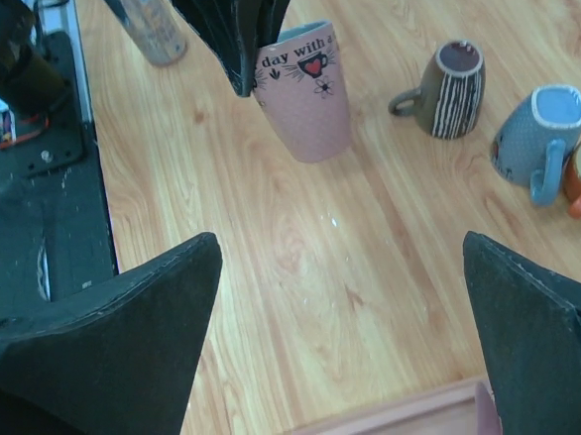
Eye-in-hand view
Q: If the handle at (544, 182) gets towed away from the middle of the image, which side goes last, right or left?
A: left
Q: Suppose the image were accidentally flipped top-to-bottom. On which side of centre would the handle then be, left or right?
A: right
